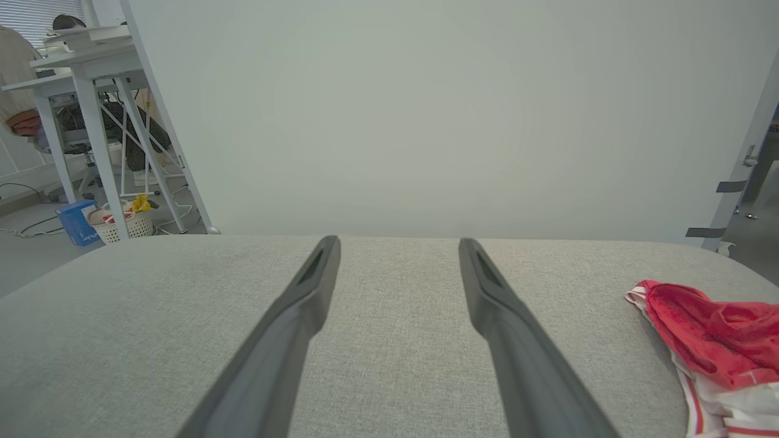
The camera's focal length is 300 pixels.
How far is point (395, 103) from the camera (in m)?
0.57
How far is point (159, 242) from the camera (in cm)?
54.7
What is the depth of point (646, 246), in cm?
40.3
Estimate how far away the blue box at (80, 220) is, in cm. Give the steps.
True span ≈ 22.1 cm
Opposite edges: (73, 202), (89, 242)
Span in the image = √((89 - 73)² + (242 - 202)²) = 43 px
Distance from the camera = focal length · true span / span in the image = 300 · 22.1 / 43 = 154.2 cm
